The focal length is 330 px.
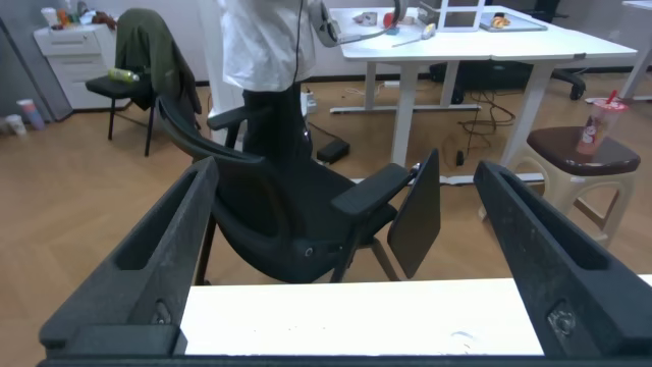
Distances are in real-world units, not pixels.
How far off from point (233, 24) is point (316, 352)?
0.921m

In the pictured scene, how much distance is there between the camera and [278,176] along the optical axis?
1.932ft

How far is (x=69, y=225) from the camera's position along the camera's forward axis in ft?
5.163

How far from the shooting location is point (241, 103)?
178.3cm

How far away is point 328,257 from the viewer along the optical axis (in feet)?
2.510

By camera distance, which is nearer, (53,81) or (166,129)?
(166,129)

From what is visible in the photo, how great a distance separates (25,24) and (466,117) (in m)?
3.140

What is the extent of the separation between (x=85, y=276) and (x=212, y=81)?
3.586 ft

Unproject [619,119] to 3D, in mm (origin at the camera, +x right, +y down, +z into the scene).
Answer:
(2136, -445, 2322)

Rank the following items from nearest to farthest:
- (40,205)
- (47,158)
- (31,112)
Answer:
(40,205) < (47,158) < (31,112)

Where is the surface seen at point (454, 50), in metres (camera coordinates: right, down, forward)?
(0.548, -0.536, 1.332)

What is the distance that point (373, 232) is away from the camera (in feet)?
2.963

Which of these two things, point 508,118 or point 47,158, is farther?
point 508,118

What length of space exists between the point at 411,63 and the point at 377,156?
75.0 cm

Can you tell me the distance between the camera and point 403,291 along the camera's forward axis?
435mm

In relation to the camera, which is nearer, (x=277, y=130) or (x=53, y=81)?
(x=277, y=130)

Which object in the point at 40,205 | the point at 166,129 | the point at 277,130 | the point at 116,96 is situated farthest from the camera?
the point at 116,96

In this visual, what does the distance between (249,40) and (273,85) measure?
143 millimetres

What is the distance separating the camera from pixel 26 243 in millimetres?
1486

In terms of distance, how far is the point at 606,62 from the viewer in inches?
119.56

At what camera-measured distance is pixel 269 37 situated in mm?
955

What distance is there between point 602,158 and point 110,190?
222.5 centimetres

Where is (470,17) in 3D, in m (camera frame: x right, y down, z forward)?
(0.727, -0.796, 1.582)
